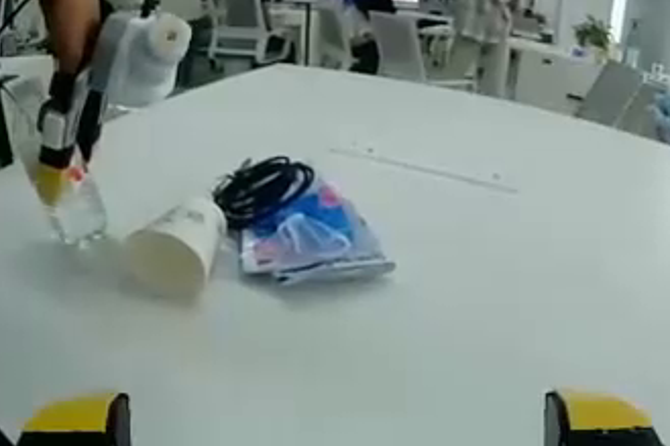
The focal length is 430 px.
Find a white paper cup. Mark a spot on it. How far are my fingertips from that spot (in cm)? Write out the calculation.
Where the fingertips would meet: pixel (370, 389), depth ≈ 12.8 cm
White paper cup: pixel (170, 253), depth ≈ 32.4 cm
Forward = object depth - fingertip depth = 32.4 - 12.8 = 19.6 cm
Right of the fingertips ≈ -14.2 cm
Down from the fingertips ≈ -2.4 cm
Distance = √(forward² + right² + down²) = √(19.6² + (-14.2)² + (-2.4)²) = 24.3 cm
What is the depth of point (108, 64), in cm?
28.6
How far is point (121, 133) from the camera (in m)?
0.69
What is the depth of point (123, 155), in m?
0.60
